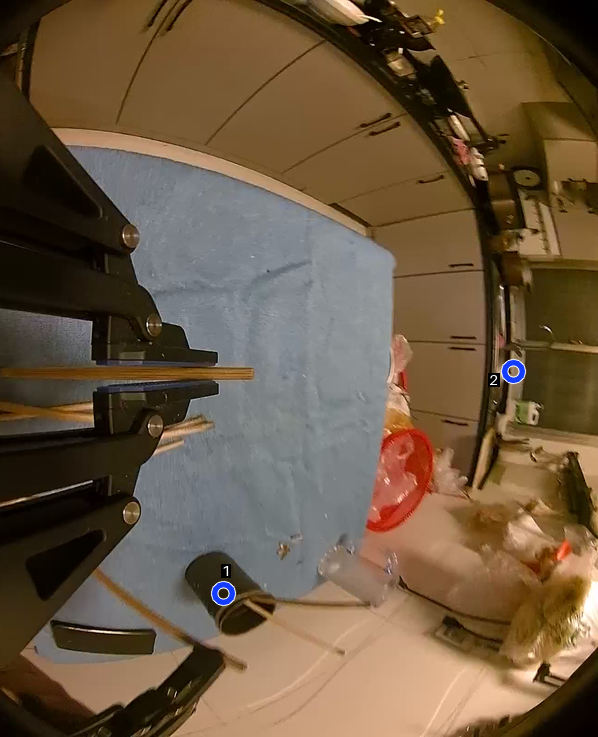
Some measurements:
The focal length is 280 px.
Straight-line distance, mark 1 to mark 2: 192 centimetres.
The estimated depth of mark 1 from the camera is 23 centimetres.
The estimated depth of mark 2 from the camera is 135 centimetres.
